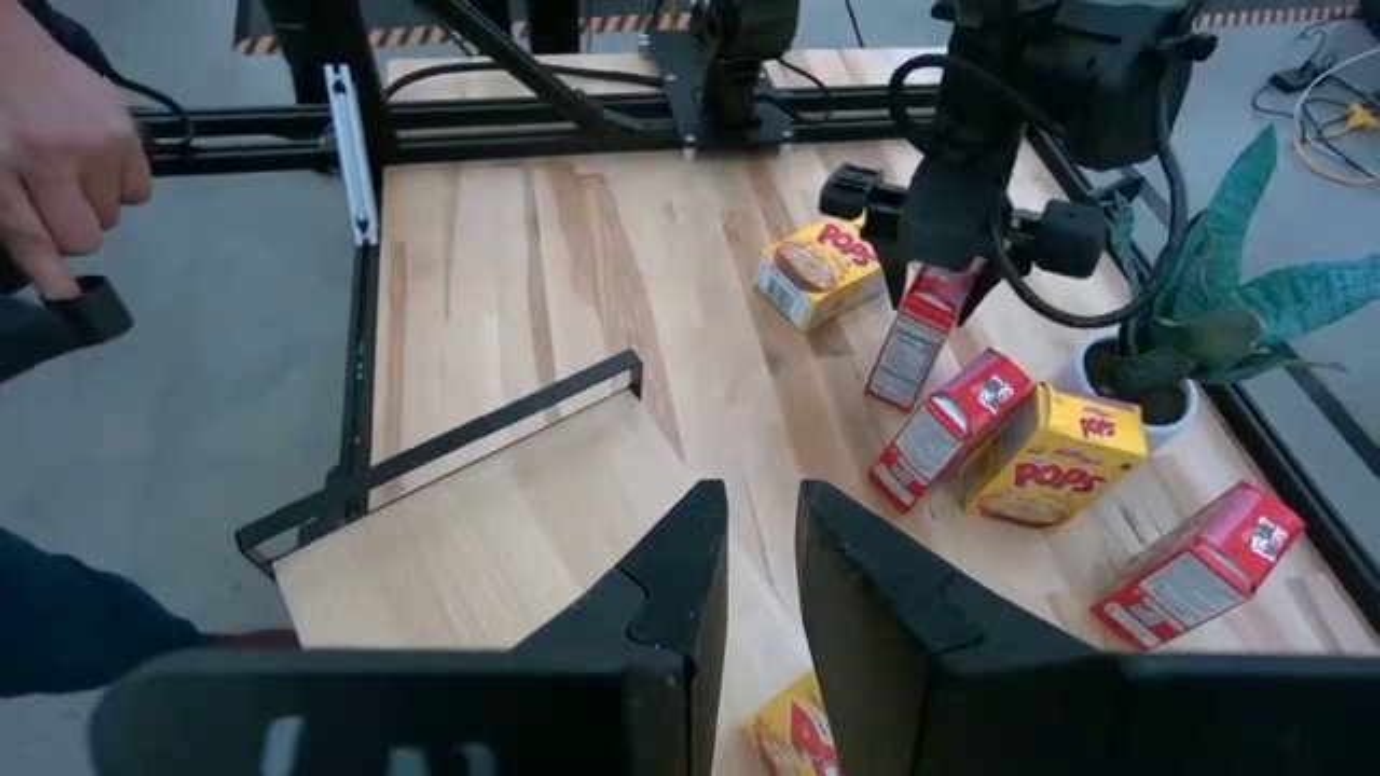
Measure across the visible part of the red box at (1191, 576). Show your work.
Physical size: about 13.6 cm
Opposite edges: (1115, 632), (1286, 508)
Size in the image = sqrt((1286 - 1115)^2 + (632 - 508)^2) = 211 px
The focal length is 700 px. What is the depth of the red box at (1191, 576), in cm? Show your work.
Depth = focal length * physical size / size in the image = 700 * 13.6 / 211 = 45.1 cm
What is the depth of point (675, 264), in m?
0.66
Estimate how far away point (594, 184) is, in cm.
70.5
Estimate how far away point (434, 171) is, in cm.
69.1
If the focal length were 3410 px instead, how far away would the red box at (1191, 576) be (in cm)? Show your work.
Depth = focal length * physical size / size in the image = 3410 * 13.6 / 211 = 219.8 cm
